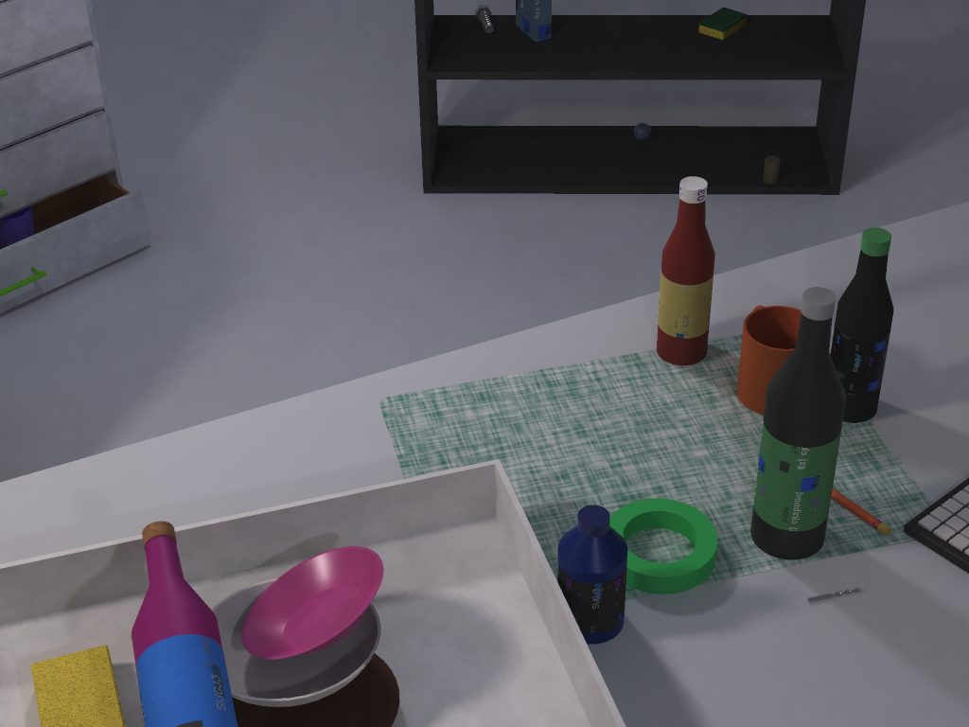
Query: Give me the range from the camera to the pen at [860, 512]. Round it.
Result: 168 cm.
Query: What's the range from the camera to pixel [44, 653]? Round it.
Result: 155 cm.
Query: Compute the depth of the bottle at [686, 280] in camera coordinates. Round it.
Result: 183 cm.
